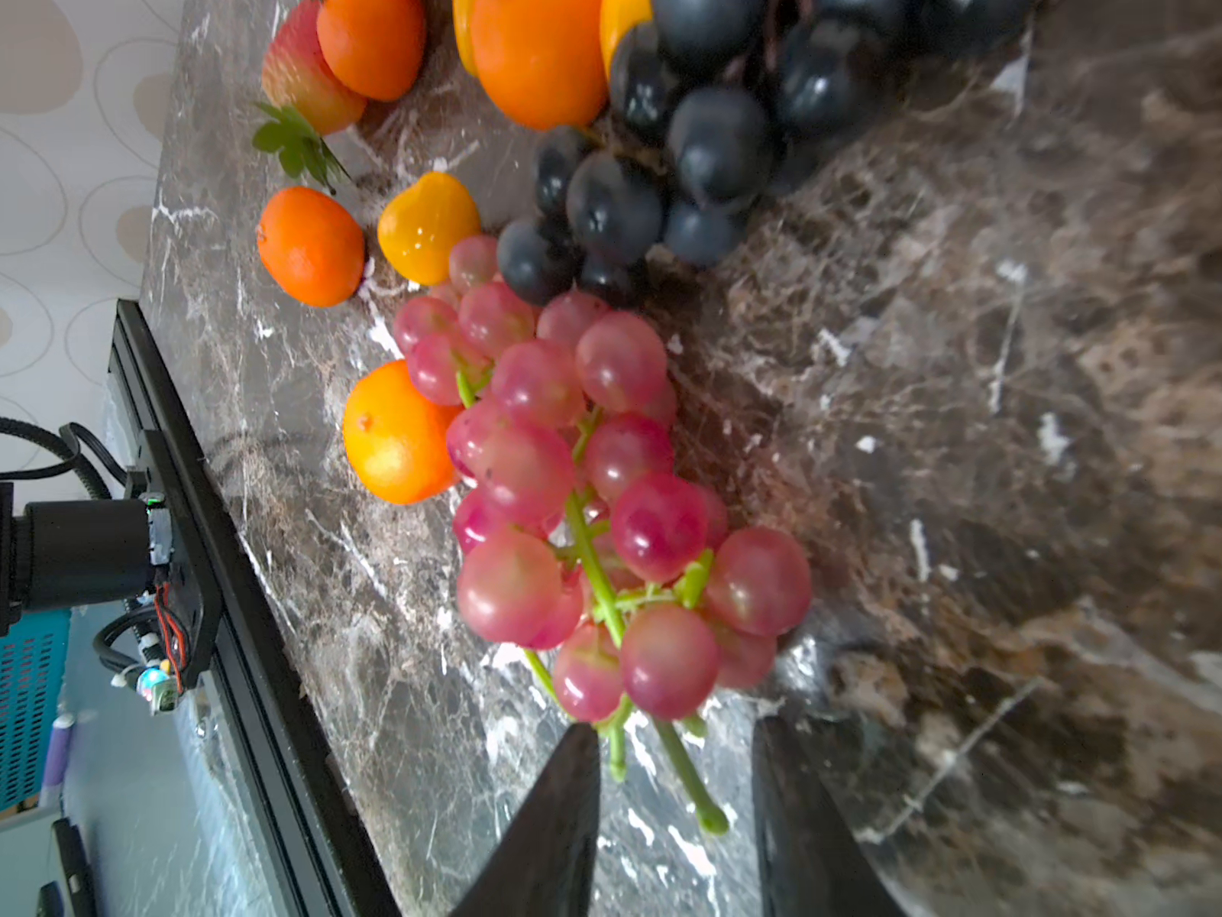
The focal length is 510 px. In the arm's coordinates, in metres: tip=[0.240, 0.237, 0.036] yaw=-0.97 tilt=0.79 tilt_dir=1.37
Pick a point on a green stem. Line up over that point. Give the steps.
Green stem: pixel (709, 816)
Where the gripper would land: (735, 701)
Gap right in the picture ≈ 0.005 m, ignoring height (the point only appears left of the landing spot because of the viewpoint)
Gap up in the picture ≈ -0.013 m
Picture right, in the arm's axes = (cos(yaw), sin(yaw)) = (cos(-0.97), sin(-0.97)) = (0.565, -0.825)
Picture up, in the arm's axes = (-sin(yaw), cos(yaw)) = (0.825, 0.565)
Move = gap right * picture right + gap up * picture up = 0.005 * (0.565, -0.825) + (-0.013) * (0.825, 0.565) = (-0.008, -0.011) m
Goal = tip + move = (0.240, 0.237) + (-0.008, -0.011) = (0.232, 0.226) m
Length of the move = sqrt((-0.008)^2 + (-0.011)^2) = 0.014 m
Lined up to begin with (within 0.02 m)? 0.014 < 0.02, so yes
